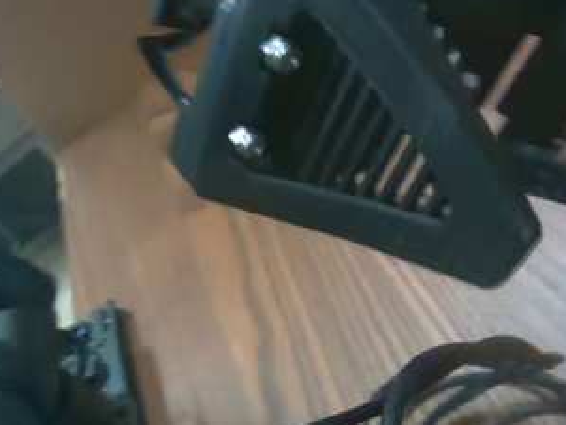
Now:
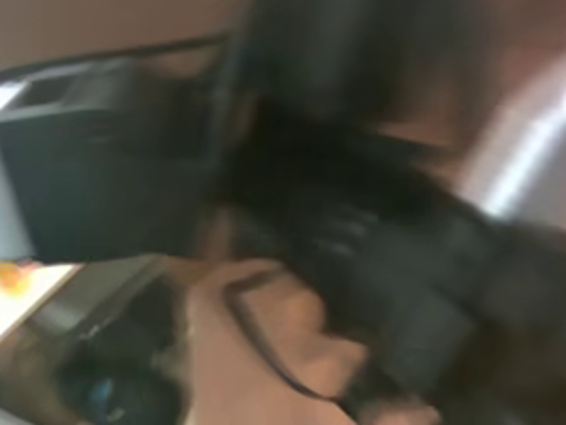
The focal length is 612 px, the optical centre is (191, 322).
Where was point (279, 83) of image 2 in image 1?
moved
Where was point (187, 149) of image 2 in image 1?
moved
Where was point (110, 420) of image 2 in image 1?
out of view
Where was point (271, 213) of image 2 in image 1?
out of view
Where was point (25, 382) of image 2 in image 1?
out of view
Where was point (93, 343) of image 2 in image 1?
out of view
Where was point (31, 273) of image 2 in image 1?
out of view
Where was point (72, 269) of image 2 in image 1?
out of view
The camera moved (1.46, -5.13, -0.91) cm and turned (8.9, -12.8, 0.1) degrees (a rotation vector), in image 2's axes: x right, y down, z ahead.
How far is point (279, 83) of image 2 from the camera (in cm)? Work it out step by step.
In image 1: it moved, so can't triangulate
Estimated depth ≈ 20.4 cm
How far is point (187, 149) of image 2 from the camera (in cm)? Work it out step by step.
In image 1: it moved, so can't triangulate
Estimated depth ≈ 20.5 cm
